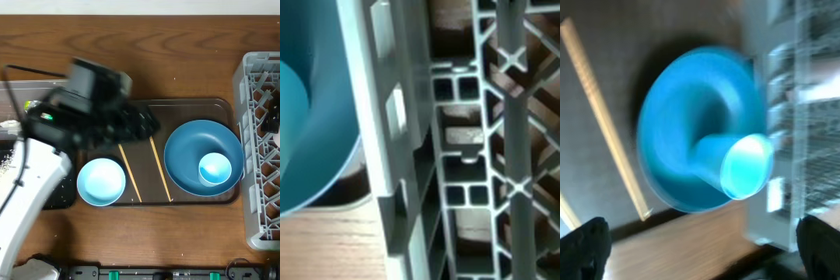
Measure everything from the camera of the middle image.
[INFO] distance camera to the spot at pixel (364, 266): 36.2 cm
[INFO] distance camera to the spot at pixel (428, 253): 29.1 cm
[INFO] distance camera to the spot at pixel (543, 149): 30.0 cm
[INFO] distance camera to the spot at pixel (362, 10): 18.3 cm
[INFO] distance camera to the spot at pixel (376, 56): 19.5 cm
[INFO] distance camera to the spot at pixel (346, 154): 27.3 cm
